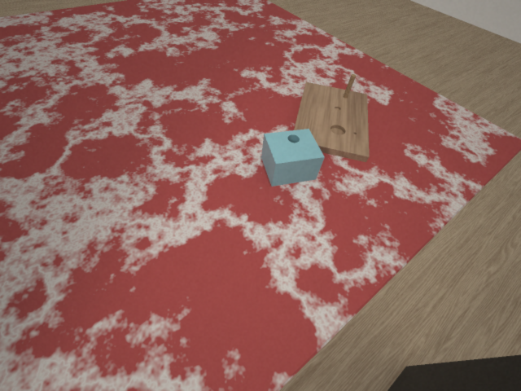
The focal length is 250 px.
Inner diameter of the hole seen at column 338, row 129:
2.2 centimetres
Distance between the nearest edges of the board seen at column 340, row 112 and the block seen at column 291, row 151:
0.8 centimetres
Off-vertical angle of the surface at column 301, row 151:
90°
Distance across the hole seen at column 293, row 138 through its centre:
1.5 centimetres
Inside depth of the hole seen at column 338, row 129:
0.6 centimetres
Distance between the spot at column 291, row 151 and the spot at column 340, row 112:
16.3 centimetres
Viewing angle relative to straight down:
37°
